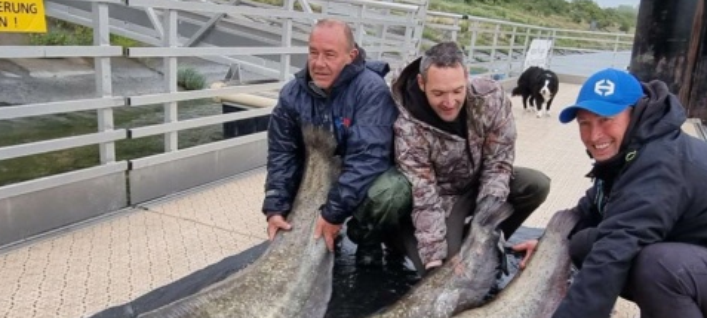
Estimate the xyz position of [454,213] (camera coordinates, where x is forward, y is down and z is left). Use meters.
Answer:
(4.18, 0.35, -0.65)

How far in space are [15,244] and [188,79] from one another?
31.8ft

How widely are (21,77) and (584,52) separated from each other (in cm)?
2542

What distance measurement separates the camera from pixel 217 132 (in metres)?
12.2

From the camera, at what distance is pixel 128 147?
11.3m

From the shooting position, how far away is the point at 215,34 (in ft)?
44.2

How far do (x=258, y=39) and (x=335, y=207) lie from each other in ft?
22.9

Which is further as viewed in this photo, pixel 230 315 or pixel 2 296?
pixel 2 296

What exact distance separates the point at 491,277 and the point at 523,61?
598 inches

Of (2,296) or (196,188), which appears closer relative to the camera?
(2,296)

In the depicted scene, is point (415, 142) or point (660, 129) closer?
point (660, 129)

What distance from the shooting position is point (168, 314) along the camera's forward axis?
107 inches

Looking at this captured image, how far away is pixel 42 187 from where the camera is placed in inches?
179

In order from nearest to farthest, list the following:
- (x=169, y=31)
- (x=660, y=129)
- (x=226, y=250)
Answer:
1. (x=660, y=129)
2. (x=226, y=250)
3. (x=169, y=31)

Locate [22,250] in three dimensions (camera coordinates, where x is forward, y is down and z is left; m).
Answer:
(4.30, 0.60, 2.12)

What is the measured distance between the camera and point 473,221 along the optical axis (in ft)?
12.6

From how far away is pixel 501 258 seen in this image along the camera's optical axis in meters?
3.85

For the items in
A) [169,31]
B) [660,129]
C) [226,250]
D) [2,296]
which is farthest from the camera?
[169,31]

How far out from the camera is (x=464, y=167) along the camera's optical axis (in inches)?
159

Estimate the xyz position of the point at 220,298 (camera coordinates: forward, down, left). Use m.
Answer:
(2.98, 0.64, 0.60)

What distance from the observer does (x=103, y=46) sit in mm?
4885

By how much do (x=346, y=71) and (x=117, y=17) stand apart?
9192 millimetres

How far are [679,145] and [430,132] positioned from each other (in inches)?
58.2
